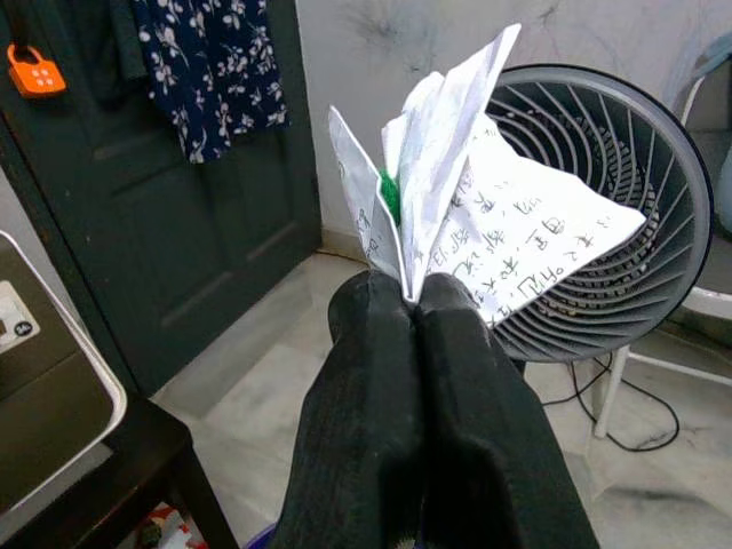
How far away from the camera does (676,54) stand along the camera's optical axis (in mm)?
890

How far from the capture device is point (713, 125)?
0.856 metres

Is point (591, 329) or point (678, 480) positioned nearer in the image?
point (591, 329)

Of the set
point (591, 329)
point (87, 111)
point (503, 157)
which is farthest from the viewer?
point (87, 111)

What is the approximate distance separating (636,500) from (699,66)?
810mm

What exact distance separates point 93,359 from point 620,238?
17.19 inches

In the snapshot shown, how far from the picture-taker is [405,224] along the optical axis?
3.96 inches

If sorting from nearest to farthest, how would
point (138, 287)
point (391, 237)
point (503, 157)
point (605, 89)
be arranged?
point (391, 237)
point (503, 157)
point (605, 89)
point (138, 287)

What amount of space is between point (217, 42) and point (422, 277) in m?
1.053

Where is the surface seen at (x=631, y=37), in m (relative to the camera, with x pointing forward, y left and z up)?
(0.907, -0.524, 0.465)

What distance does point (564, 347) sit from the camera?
40.0 centimetres

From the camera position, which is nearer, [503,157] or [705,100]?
[503,157]

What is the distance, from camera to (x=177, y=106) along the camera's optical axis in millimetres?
857

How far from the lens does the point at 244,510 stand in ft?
2.819

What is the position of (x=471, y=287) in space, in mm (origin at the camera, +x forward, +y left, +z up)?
(118, -27, -4)

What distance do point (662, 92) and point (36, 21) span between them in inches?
44.30

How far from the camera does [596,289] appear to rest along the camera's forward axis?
375mm

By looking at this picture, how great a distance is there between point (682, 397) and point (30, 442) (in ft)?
3.693

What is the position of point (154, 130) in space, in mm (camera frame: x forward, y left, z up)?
(935, 425, 289)

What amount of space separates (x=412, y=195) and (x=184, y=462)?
0.548 metres

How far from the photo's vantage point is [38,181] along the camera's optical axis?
788 mm

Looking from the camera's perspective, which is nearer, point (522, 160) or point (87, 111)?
point (522, 160)

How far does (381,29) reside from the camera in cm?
112.1
